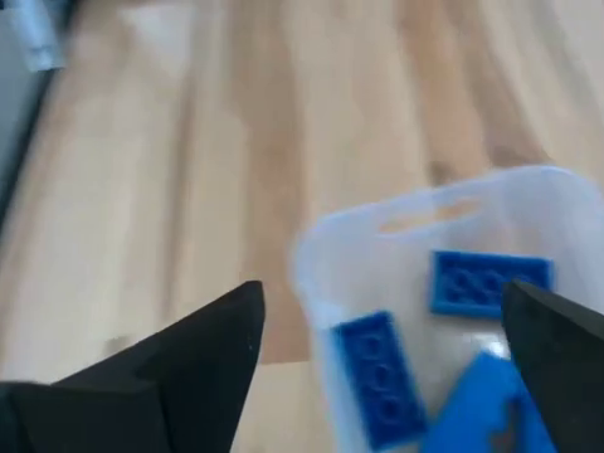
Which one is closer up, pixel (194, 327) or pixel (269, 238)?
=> Going with pixel (194, 327).
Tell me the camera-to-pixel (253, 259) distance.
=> Roughly 0.27 m from the viewpoint.
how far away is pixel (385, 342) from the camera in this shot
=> Around 0.21 m.
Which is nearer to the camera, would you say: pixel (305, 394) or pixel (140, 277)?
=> It's pixel (305, 394).
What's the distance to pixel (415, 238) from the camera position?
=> Around 0.26 m.
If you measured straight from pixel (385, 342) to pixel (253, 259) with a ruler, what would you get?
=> They're about 0.11 m apart.
